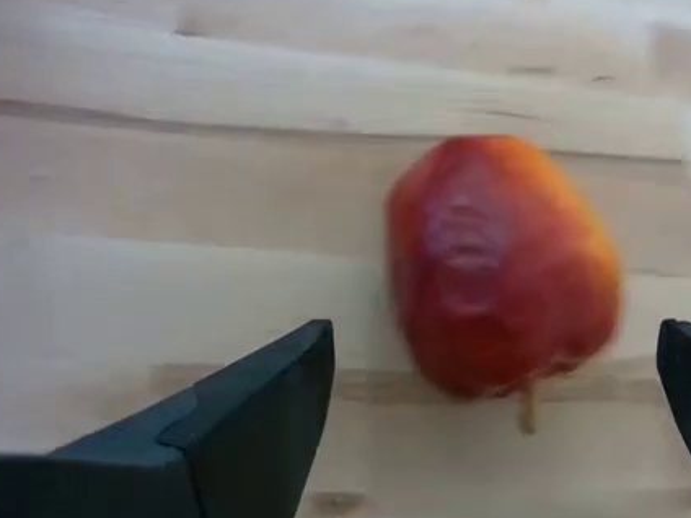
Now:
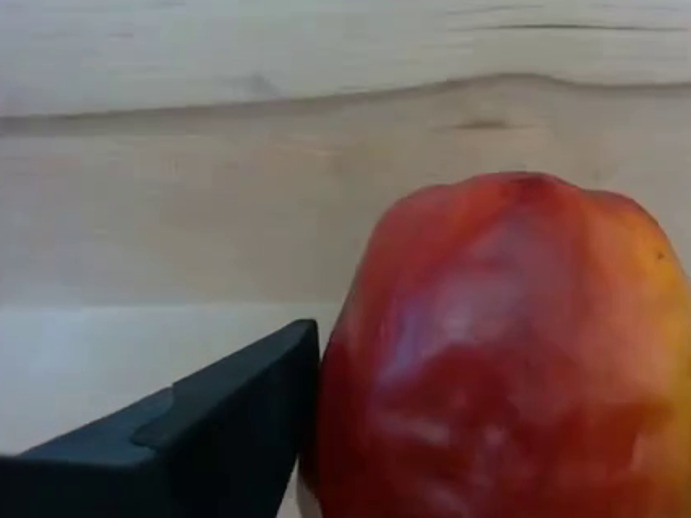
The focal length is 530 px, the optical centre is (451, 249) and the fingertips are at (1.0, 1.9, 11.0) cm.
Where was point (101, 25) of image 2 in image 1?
[254, 79]
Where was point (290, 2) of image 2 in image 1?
[366, 82]
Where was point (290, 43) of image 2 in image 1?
[364, 103]
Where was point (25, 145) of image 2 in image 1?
[183, 141]
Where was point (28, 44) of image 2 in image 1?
[205, 84]
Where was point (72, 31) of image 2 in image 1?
[235, 80]
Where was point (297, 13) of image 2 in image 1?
[369, 88]
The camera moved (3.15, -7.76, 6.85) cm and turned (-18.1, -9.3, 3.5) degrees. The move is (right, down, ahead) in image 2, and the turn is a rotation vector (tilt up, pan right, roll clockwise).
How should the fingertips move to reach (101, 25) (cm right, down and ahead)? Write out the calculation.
Match in image 1: (254, 79)
Lens distortion: small
Corrected for the turn = (254, 79) rotated by (18.1, 9.3, -3.5) degrees = (308, -107)
Shift in x = 308 − 101 = 207 px
Pixels from centre = 308 − 451 = -143 px
Depth = (focal length × move right − pixels from centre × move ahead) / shift = (530 × 3.15 − (-143) × 6.85) / 207 = (1669.5 − (-979.55)) / 207 = 2649.05 / 207 = 12.8 cm
Right of the camera ≈ -8.6 cm
Down from the camera ≈ -5.5 cm
Offset = (right, down, depth) − fingertips = (-8.6, -5.5, 12.8) − (1.0, 1.9, 11.0) = (-9.6, -7.4, 1.8) cm
Between the fingers? no
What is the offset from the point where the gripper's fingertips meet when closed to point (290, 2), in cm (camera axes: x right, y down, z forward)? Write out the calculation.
Match in image 1: (366, 82)
Lens distortion: small
Corrected for the turn = (366, 82) rotated by (18.1, 9.3, -3.5) degrees = (429, -122)
Shift in x = 429 − 290 = 139 px
Pixels from centre = 429 − 451 = -22 px
Depth = (focal length × move right − pixels from centre × move ahead) / shift = (530 × 3.15 − (-22) × 6.85) / 139 = (1669.5 − (-150.7)) / 139 = 1820.2 / 139 = 13.1 cm
Right of the camera = (x − centre x) × depth / focal length = (290 − 451) × 13.1 / 530 = -4.0 cm
Down from the camera = (y − centre y) × depth / focal length = (2 − 249) × 13.1 / 530 = -6.1 cm
Offset = (right, down, depth) − fingertips = (-4.0, -6.1, 13.1) − (1.0, 1.9, 11.0) = (-5.0, -8.0, 2.1) cm
Between the fingers? no
